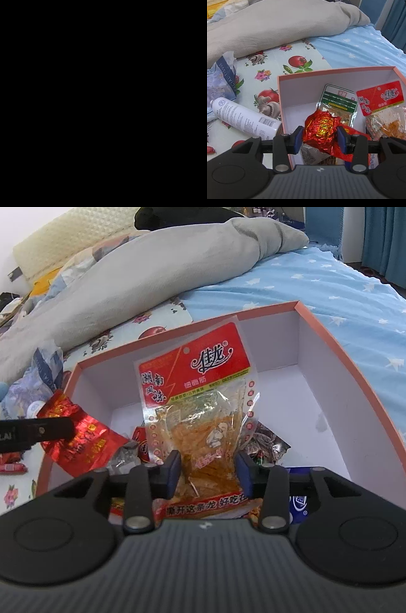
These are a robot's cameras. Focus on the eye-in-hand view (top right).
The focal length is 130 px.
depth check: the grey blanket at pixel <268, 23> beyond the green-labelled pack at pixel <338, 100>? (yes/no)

Yes

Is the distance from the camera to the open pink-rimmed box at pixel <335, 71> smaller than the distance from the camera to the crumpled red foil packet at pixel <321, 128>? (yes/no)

No

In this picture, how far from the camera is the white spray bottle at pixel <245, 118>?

About 26.8 centimeters

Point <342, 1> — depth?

About 145.5 centimeters

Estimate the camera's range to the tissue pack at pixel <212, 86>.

About 29.4 centimeters

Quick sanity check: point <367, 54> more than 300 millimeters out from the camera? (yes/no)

Yes

